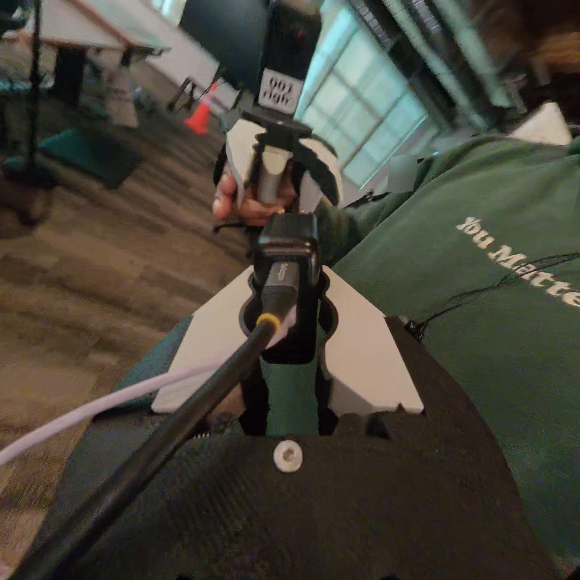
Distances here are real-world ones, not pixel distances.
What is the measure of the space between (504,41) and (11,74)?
4677mm

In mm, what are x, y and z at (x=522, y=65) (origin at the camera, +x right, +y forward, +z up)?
(2635, 2755, 2539)

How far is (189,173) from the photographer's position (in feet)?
9.191

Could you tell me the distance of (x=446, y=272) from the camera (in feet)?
0.757

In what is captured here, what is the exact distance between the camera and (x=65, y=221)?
1444 mm

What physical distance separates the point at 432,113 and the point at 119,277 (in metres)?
6.230

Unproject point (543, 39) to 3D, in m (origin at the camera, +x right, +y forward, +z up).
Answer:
(2.876, 2.763, 2.842)

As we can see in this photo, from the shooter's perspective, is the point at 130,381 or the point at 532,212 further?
the point at 532,212

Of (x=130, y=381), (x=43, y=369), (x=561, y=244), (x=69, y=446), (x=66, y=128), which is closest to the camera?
(x=130, y=381)

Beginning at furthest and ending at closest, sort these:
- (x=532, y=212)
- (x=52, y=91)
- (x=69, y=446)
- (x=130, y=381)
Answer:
(x=52, y=91)
(x=69, y=446)
(x=532, y=212)
(x=130, y=381)

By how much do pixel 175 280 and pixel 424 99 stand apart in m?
5.715

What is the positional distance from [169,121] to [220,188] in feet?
14.033

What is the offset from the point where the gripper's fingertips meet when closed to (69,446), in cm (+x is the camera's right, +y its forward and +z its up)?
(-79.6, 72.5, -57.7)

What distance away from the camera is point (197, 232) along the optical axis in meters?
2.170

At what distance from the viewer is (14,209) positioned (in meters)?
1.293

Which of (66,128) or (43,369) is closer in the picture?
(43,369)

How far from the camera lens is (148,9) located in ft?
13.617

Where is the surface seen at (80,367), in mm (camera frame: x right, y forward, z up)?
(-897, 1043, -333)

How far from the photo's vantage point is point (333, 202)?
0.571 ft

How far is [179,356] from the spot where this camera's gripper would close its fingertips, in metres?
0.090

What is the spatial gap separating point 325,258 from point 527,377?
0.284 m

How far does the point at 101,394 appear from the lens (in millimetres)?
1028

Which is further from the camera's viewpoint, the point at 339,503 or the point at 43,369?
the point at 43,369

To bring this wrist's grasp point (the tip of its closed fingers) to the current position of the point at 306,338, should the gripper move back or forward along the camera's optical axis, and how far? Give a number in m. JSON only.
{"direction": "back", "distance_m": 0.033}

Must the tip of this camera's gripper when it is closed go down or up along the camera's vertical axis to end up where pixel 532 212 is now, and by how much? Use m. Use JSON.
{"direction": "up", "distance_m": 0.057}

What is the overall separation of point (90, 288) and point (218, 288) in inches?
30.75

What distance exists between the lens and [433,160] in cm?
34.6
